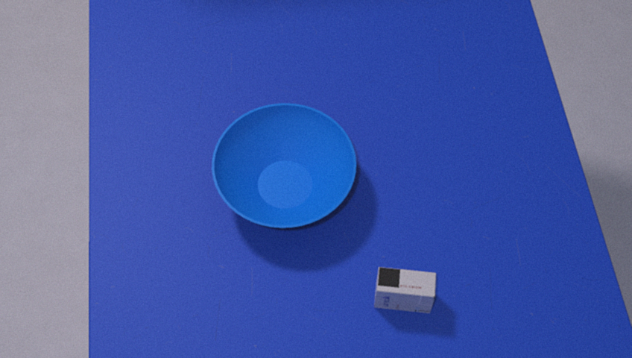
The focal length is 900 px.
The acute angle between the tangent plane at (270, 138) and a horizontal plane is 43°.
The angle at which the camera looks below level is 60°.
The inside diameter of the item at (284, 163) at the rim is 169 millimetres.
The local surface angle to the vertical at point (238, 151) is 45°.
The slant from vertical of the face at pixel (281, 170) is 90°.
